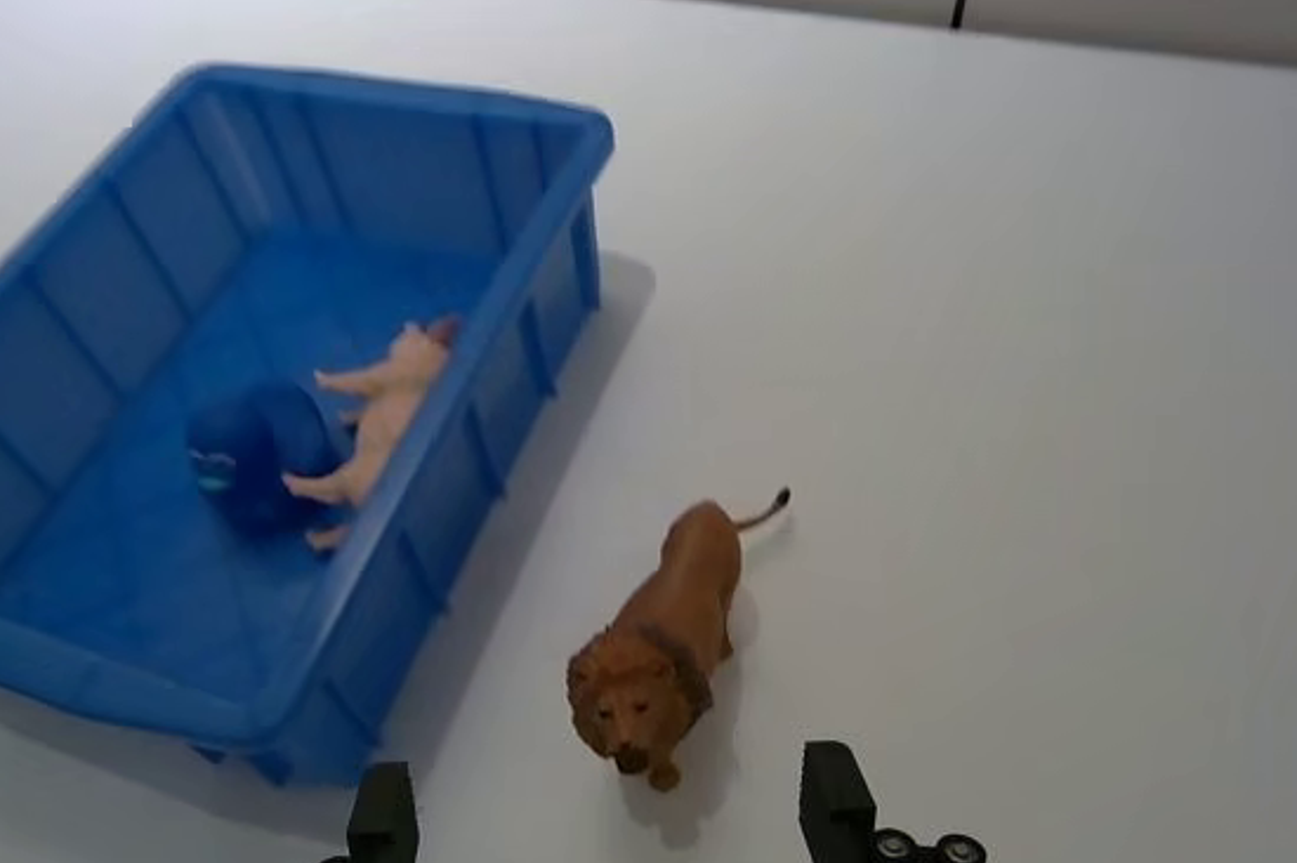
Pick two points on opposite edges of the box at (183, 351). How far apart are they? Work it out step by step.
Actual size ≈ 18.2 cm
Opposite edges: (5, 262), (495, 506)
Apparent size = √((495 - 5)² + (506 - 262)²) = 547 px
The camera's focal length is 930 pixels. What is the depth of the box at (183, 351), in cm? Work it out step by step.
Depth = focal length × actual size / apparent size = 930 × 18.2 / 547 = 30.9 cm
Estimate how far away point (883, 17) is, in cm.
45.2
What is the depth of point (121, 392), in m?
0.353
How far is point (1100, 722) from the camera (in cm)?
25.9
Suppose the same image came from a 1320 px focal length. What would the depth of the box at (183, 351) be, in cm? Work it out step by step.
Depth = focal length × actual size / apparent size = 1320 × 18.2 / 547 = 43.9 cm
